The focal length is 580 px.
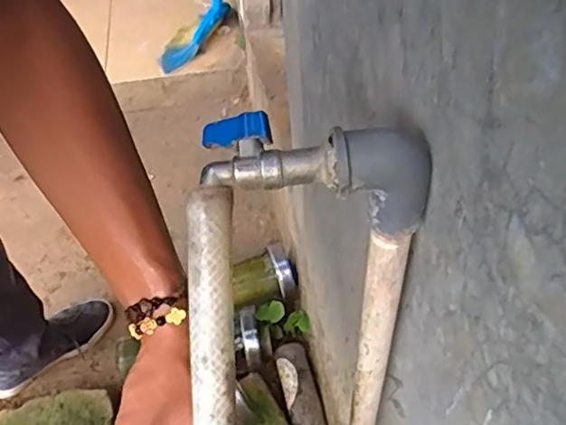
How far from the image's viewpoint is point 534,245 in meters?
0.187

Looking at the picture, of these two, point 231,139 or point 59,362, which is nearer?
point 231,139

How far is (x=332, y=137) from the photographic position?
262 millimetres

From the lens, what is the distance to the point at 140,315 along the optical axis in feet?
1.189

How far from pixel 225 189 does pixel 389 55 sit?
0.422 ft

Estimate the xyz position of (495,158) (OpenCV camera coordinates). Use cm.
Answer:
(7.5, -1.9, 20.4)

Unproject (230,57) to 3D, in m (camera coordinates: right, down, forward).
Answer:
(-0.153, -0.448, 1.681)

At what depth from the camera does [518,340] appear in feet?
0.688

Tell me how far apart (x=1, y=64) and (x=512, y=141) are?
29.7cm

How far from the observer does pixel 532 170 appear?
0.182m

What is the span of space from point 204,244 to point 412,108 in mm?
122

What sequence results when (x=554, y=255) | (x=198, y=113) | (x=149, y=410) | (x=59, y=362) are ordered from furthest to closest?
(x=198, y=113) > (x=59, y=362) > (x=149, y=410) > (x=554, y=255)

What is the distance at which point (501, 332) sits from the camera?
224mm

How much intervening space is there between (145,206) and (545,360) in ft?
0.829

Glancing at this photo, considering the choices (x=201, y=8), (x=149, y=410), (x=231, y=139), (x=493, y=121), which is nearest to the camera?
(x=493, y=121)

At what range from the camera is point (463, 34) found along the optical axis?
0.216 metres

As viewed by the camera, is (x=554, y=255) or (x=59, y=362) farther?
(x=59, y=362)

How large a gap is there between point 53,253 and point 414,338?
113.7 centimetres

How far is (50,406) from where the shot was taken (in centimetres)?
103.1

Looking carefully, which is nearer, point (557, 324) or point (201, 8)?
point (557, 324)

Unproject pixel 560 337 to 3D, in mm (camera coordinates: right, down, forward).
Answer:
(85, 39, 180)

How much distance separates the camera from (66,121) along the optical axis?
0.351 m

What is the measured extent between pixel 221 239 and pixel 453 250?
0.342ft
